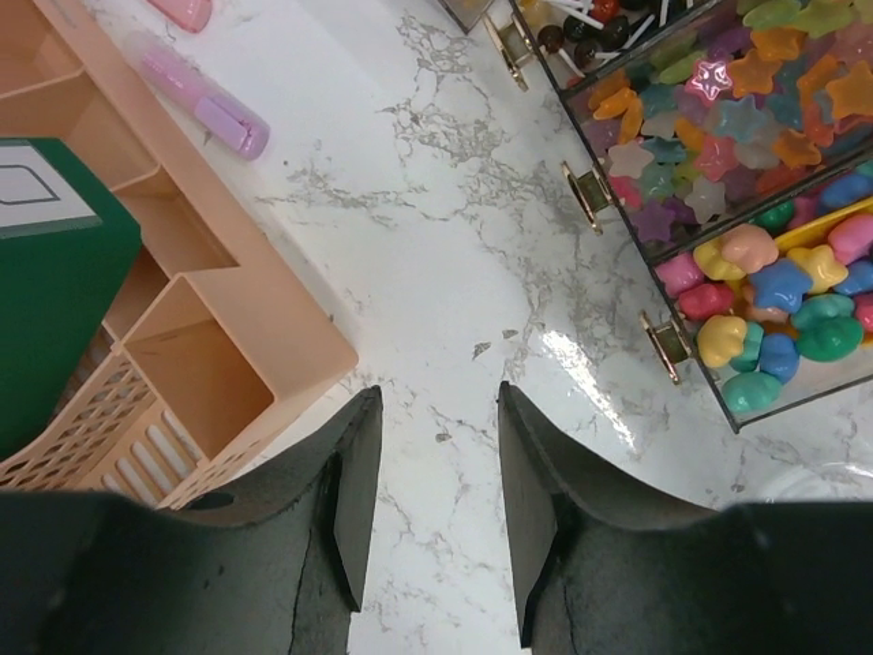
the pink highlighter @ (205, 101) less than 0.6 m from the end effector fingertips yes
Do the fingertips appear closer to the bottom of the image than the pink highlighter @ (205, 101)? yes
